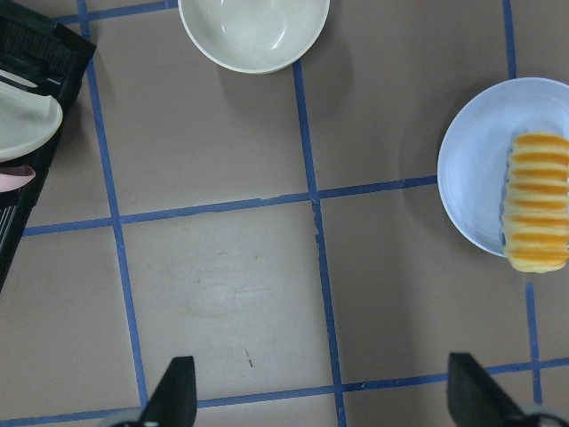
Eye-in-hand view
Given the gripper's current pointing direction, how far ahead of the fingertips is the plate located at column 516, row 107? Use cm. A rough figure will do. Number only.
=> 33
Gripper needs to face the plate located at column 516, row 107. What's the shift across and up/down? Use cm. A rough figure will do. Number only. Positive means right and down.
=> 25, -14
